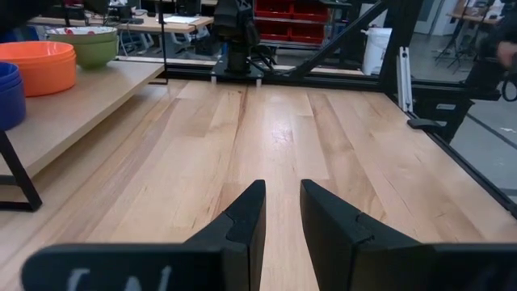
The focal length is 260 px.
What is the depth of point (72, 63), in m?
0.421
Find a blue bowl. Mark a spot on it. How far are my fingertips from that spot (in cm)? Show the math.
Where the fingertips would meet: at (284, 194), depth ≈ 11.0 cm
Blue bowl: at (13, 110), depth ≈ 31.4 cm
Forward = object depth - fingertip depth = 31.4 - 11.0 = 20.4 cm
Right of the fingertips ≈ -31.0 cm
Down from the fingertips ≈ -6.6 cm
Distance = √(forward² + right² + down²) = √(20.4² + (-31.0)² + (-6.6)²) = 37.7 cm
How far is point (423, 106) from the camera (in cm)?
63.9
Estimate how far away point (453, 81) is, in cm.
65.5
